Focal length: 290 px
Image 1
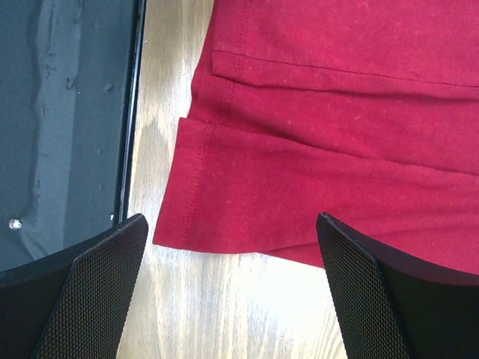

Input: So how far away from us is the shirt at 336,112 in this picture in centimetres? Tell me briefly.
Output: I'd estimate 22.8 centimeters.
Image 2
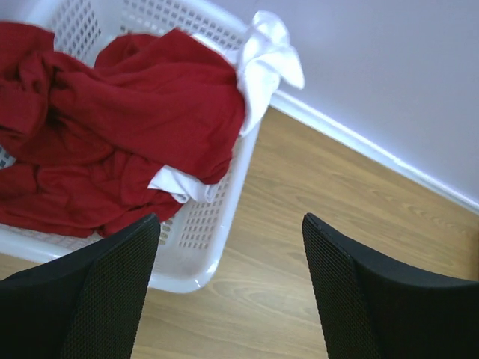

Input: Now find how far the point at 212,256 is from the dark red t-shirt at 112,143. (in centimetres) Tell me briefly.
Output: Roughly 16.0 centimeters.
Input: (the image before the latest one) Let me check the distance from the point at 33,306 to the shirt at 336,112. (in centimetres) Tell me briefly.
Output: It comes to 21.8 centimeters.
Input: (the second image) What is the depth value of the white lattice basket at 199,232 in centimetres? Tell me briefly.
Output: Maybe 34.6 centimeters.
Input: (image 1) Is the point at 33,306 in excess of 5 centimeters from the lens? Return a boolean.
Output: True
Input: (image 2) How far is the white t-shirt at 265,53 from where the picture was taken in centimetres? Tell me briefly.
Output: That's 36.6 centimeters.
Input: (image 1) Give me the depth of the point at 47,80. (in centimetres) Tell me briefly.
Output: I'd say 23.0 centimeters.
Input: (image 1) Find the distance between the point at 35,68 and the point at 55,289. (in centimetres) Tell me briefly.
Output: 22.3 centimeters
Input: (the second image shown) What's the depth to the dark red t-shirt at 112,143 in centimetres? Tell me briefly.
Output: Its depth is about 31.2 centimeters.
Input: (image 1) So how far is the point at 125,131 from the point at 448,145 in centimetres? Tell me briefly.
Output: Roughly 25.4 centimeters.
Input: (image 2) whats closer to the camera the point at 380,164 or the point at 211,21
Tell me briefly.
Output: The point at 211,21, I think.
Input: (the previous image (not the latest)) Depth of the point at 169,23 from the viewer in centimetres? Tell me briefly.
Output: The camera is 22.8 centimeters from the point at 169,23.
